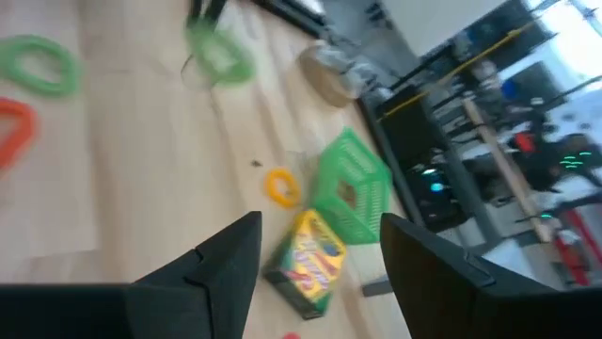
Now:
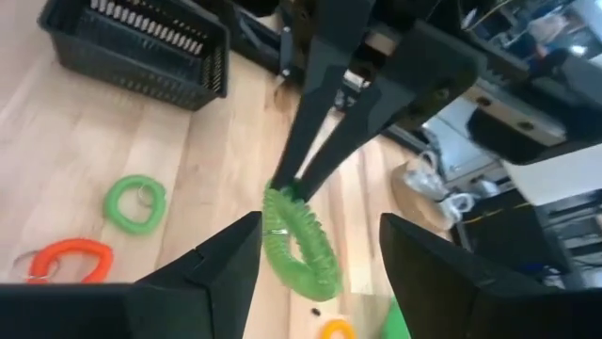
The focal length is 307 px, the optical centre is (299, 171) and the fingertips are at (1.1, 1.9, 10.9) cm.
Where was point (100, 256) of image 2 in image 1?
[21, 115]
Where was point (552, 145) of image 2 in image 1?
out of view
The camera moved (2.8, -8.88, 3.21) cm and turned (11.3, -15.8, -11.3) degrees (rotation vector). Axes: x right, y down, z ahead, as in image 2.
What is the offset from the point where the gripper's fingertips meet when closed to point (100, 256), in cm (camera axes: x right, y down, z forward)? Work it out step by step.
Match in image 1: (21, 115)
Lens distortion: small
Without the rotation = (21, 115) rotated by (-11.3, 15.8, 11.3) degrees = (159, 145)
Shift in y = 145 - 256 = -111 px
Pixels from centre = 145 - 171 = -26 px
Depth = (focal length * move down - pixels from centre * move ahead) / shift = (307 * (-8.88) - (-26) * 3.21) / (-111) = (-2726.16 - (-83.46)) / (-111) = -2642.7 / (-111) = 23.8 cm
Right of the camera: about -15.6 cm
Down from the camera: about 6.7 cm
From the fingertips = (right, down, depth) - fingertips = (-15.6, 6.7, 23.8) - (1.1, 1.9, 10.9) = (-16.7, 4.8, 12.9) cm
If I closed now, would that point be between the fingertips? no
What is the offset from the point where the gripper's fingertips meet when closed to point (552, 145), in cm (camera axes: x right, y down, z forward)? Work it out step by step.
Match in image 1: out of view, so can't triangulate
Depth: about 13.0 cm
Right of the camera: about 10.9 cm
Down from the camera: about -1.1 cm
From the fingertips = (right, down, depth) - fingertips = (10.9, -1.1, 13.0) - (1.1, 1.9, 10.9) = (9.8, -3.0, 2.1) cm
If I closed now, would that point be between the fingertips? no
